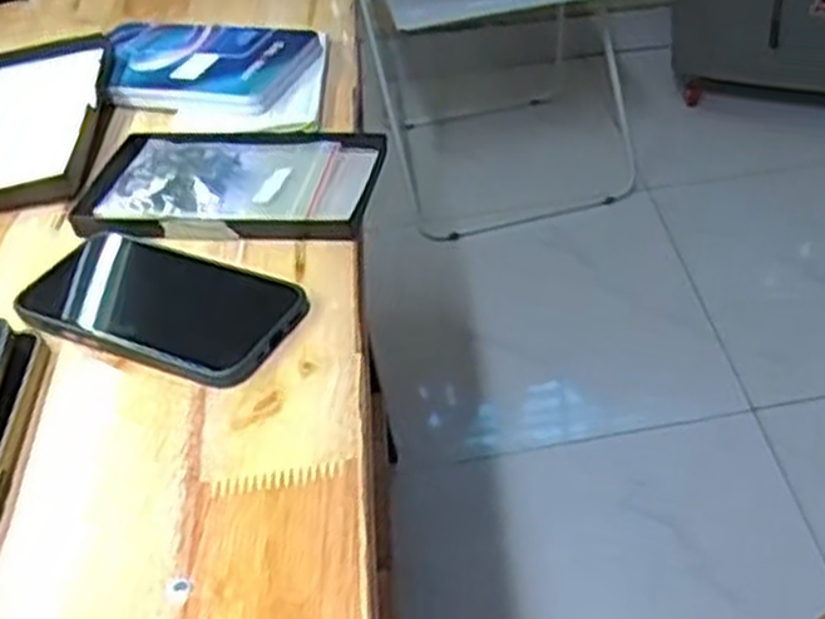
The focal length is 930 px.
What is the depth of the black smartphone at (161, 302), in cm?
50.2
